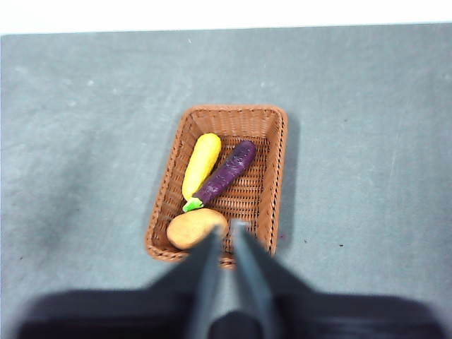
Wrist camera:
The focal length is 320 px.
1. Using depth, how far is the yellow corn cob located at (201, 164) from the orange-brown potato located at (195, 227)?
12 cm
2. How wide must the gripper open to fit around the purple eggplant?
3 cm
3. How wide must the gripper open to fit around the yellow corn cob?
4 cm
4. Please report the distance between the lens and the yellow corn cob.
53 cm
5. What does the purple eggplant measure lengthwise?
15 cm
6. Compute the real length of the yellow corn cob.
13 cm
